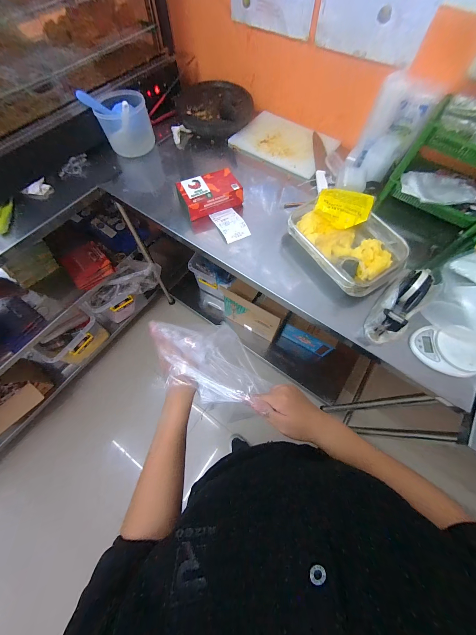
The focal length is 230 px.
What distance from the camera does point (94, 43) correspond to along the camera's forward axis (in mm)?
774

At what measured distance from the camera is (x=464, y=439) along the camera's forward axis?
0.488 m

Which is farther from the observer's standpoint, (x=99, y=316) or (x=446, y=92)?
(x=99, y=316)

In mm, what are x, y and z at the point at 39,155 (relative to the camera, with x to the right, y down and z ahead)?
(-671, -547, 777)

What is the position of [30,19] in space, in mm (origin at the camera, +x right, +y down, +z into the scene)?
(-600, -861, 665)

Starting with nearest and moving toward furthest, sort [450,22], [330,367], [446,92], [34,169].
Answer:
[450,22], [446,92], [34,169], [330,367]

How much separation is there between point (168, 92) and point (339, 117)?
66.0 centimetres

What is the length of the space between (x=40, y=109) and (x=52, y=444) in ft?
4.959

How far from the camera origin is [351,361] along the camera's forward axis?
1.171m

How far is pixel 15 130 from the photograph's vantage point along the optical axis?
71.0 cm

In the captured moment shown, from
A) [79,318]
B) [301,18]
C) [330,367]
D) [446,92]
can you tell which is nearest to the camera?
[446,92]

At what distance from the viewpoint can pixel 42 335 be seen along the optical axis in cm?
95.9

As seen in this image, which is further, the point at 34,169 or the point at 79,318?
the point at 79,318

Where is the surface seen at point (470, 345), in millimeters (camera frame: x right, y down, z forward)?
(524, 64, 516)

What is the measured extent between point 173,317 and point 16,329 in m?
0.736

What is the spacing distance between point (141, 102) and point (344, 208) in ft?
2.326

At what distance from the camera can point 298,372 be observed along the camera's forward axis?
4.179 ft

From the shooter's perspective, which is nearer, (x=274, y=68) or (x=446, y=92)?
(x=446, y=92)

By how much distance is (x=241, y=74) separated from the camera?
87.3cm

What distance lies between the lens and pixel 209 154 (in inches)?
34.48

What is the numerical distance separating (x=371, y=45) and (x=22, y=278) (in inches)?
56.14

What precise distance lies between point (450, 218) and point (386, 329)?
473 mm

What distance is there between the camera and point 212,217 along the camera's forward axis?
27.58 inches
